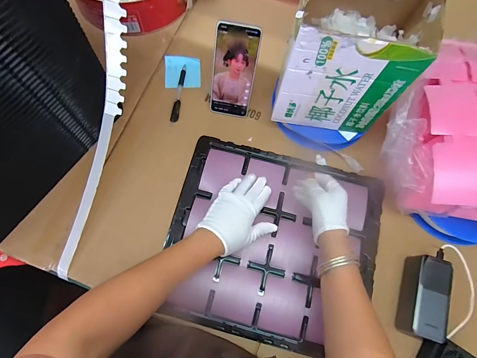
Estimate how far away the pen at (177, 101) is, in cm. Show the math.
Edges: (185, 65), (173, 123)
Real span parallel to the image plane ≈ 12.3 cm
Span in the image = √((185 − 173)² + (123 − 65)²) = 59 px
Focal length ≈ 290 px
Distance = focal length × real span / span in the image = 290 × 12.3 / 59 = 60.5 cm
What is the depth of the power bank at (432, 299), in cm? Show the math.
Edges: (438, 258), (427, 339)
Real span parallel to the image plane ≈ 13.8 cm
Span in the image = √((438 − 427)² + (339 − 258)²) = 82 px
Distance = focal length × real span / span in the image = 290 × 13.8 / 82 = 48.8 cm
